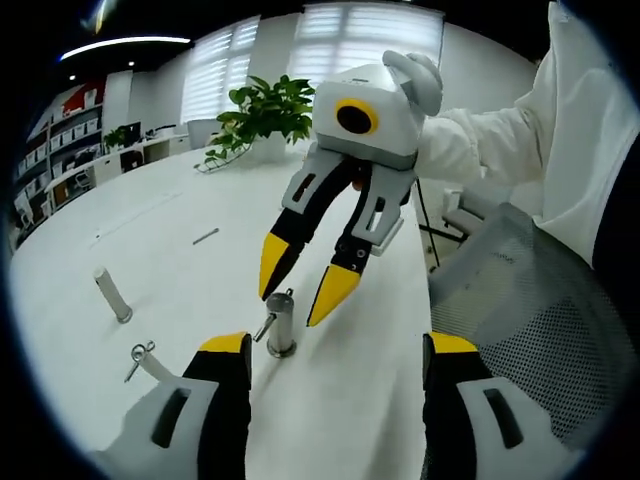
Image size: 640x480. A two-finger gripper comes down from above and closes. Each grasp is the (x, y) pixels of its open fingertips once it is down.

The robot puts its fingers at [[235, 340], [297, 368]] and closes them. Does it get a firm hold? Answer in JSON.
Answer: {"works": false, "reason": "slips"}

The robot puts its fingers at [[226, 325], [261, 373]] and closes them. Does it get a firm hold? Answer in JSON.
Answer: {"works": false, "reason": "misses"}

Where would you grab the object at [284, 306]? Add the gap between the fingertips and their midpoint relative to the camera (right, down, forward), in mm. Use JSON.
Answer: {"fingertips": [[245, 325], [310, 328]], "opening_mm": 52, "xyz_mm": [-43, 65, 151]}

